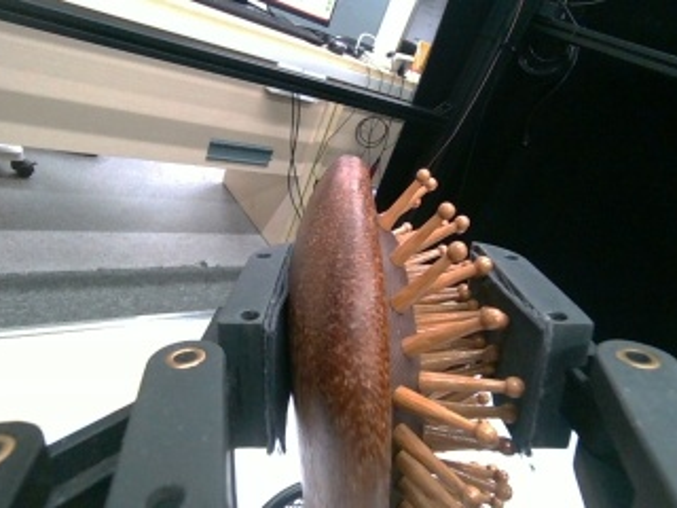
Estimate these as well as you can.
Tell me: point column 64, row 113 or point column 70, row 462, which is nearer the camera?
Point column 70, row 462
Would you say point column 627, row 60 sits under 200 cm away from the camera? (Y/N)
Y
How far does the camera sit from point column 673, row 382, in cm?
6.7 cm
Tell me the distance from the camera to point column 240, row 200. Answer in cm.
191.4 cm
what depth is point column 136, row 147 at
Answer in cm.
124.8 cm
